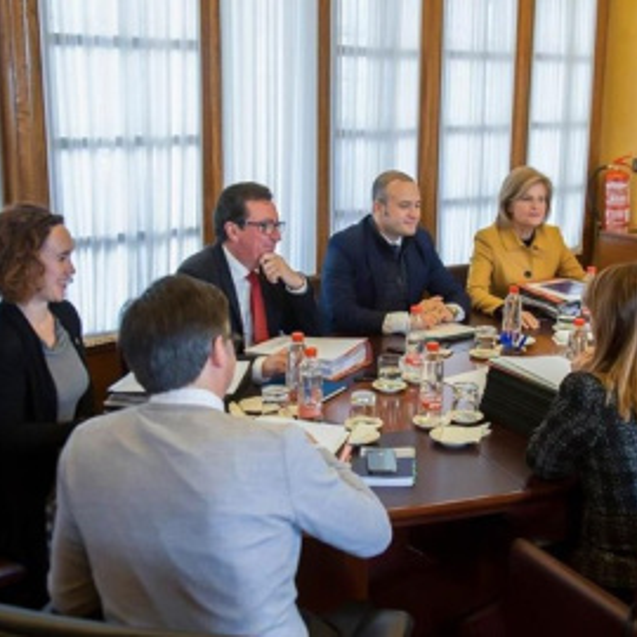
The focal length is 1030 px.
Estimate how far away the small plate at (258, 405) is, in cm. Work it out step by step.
Edges: (236, 404), (279, 405)
True size across the view ≈ 10.4 cm
Apparent size = √((279 - 236)² + (405 - 404)²) = 43 px
Depth = focal length · true size / apparent size = 1030 · 10.4 / 43 = 249.1 cm
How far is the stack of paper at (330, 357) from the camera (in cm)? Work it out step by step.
Edges: (245, 351), (370, 354)
True size across the view ≈ 35.2 cm
Apparent size = √((370 - 245)² + (354 - 351)²) = 125 px
Depth = focal length · true size / apparent size = 1030 · 35.2 / 125 = 290.0 cm
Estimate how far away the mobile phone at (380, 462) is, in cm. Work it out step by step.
Edges: (362, 458), (398, 458)
True size across the view ≈ 7.4 cm
Apparent size = 398 - 362 = 36 px
Depth = focal length · true size / apparent size = 1030 · 7.4 / 36 = 211.7 cm
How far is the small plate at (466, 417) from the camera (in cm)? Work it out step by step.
Edges: (450, 417), (484, 417)
True size across the view ≈ 8.3 cm
Apparent size = 484 - 450 = 34 px
Depth = focal length · true size / apparent size = 1030 · 8.3 / 34 = 251.4 cm
